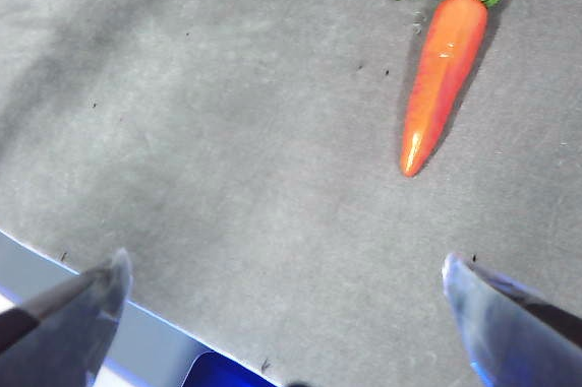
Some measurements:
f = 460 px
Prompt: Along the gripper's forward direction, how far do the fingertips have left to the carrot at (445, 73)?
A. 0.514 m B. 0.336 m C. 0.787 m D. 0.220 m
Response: D

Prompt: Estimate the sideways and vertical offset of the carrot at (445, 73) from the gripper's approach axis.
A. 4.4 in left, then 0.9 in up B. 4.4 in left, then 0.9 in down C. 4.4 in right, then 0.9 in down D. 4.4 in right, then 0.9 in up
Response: D

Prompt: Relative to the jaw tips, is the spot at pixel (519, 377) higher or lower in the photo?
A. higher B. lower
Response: B

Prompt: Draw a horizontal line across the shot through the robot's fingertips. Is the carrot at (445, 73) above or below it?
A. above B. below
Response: A

